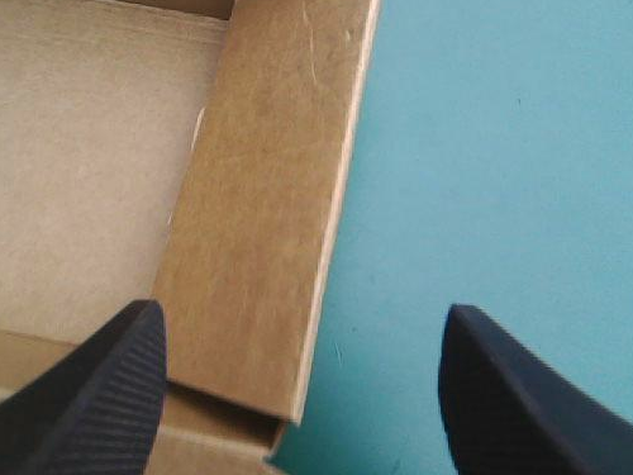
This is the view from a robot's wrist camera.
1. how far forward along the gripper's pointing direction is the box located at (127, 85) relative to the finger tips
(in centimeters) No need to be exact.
21 centimetres
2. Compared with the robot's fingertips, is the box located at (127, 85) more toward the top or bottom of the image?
top
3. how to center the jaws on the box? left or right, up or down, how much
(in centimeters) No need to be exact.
9 centimetres to the left, then 1 centimetre up
